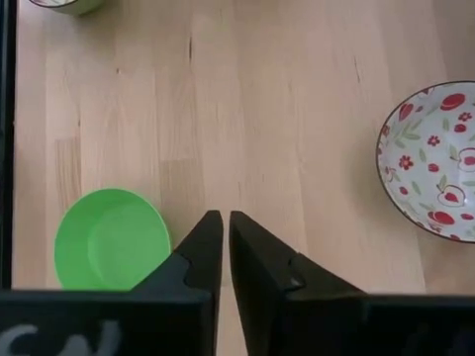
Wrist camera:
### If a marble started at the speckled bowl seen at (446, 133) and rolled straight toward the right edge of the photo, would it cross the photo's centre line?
No

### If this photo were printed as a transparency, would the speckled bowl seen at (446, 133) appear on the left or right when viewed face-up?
Right

